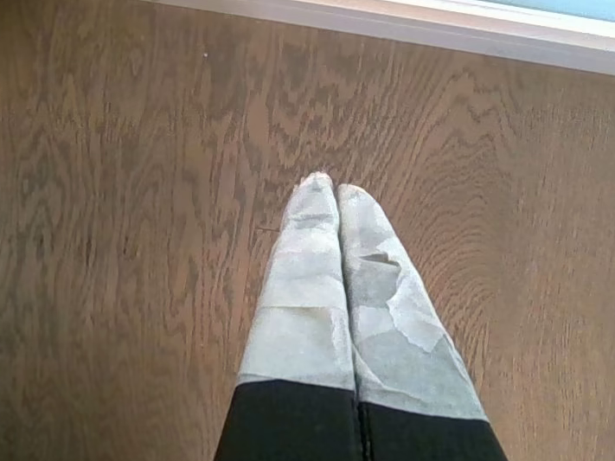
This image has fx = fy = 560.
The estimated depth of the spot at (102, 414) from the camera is fifty-eight centimetres.
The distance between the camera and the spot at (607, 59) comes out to fifty-eight centimetres.
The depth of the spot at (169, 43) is fifty-nine centimetres.
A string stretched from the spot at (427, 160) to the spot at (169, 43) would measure thirty centimetres.
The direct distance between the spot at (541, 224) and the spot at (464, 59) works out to nineteen centimetres.
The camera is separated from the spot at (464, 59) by sixty centimetres.
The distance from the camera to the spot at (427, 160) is sixty centimetres.
